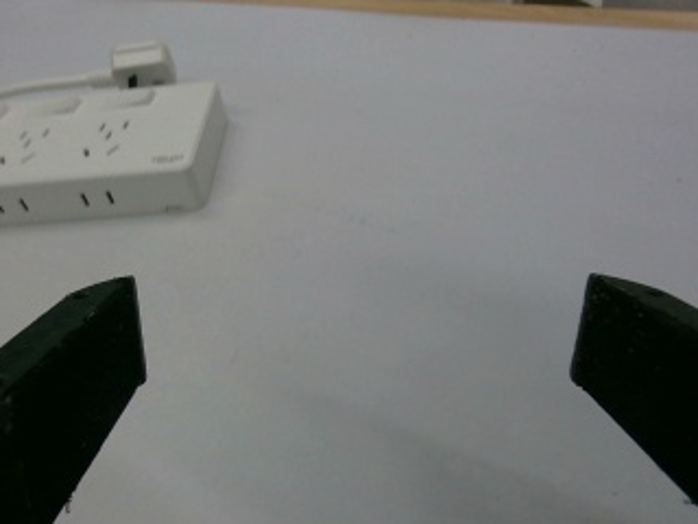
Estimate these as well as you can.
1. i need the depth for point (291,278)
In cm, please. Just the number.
19.1
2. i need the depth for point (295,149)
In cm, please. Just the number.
25.6
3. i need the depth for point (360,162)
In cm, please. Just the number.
24.4
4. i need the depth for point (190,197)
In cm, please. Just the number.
21.8
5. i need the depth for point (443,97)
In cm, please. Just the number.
28.4
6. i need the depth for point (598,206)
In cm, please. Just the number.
21.1
